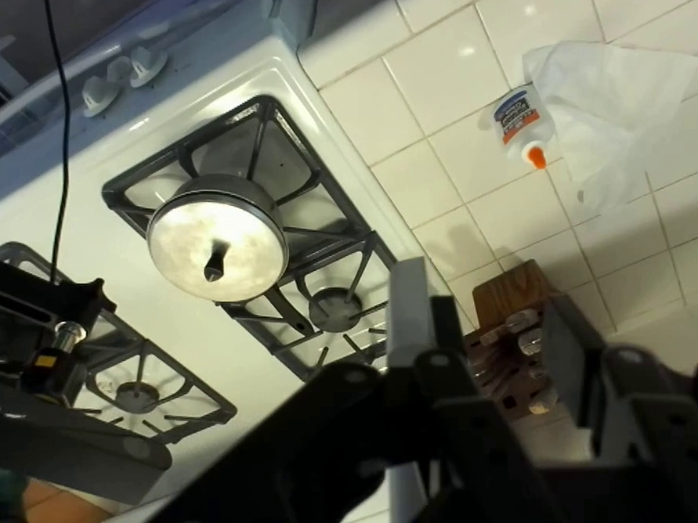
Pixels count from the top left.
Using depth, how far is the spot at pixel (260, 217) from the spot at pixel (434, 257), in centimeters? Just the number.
27.2

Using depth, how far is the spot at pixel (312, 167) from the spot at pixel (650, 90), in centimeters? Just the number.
41.1

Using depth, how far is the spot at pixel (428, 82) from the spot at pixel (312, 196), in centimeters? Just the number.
21.1

